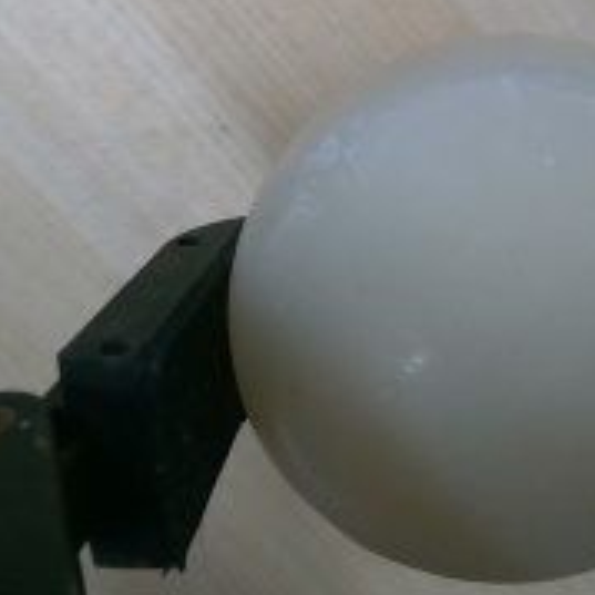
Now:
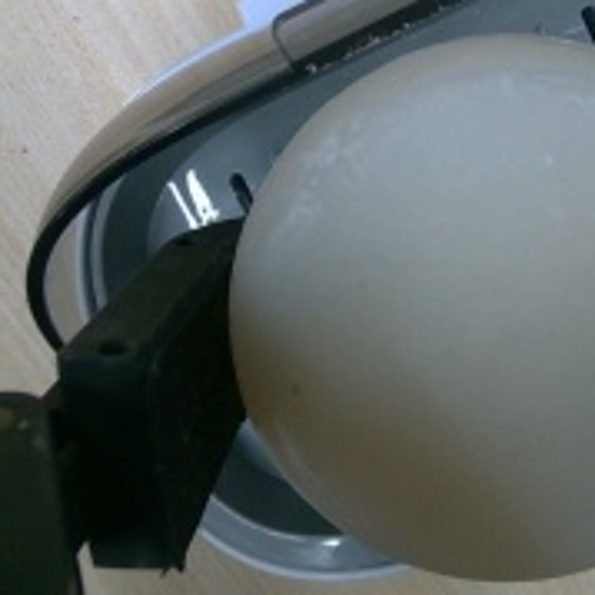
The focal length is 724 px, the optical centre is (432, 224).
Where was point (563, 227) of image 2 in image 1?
moved
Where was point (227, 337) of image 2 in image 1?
on the gripper
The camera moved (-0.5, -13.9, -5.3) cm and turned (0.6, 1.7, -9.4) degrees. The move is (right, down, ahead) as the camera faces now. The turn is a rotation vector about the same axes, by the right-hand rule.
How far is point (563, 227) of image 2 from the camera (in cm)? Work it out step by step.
In image 1: it moved, so can't triangulate
Estimated depth ~ 7.4 cm
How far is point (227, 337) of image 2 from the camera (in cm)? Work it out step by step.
In image 1: it moves with the camera, so can't triangulate
Estimated depth ~ 8.5 cm
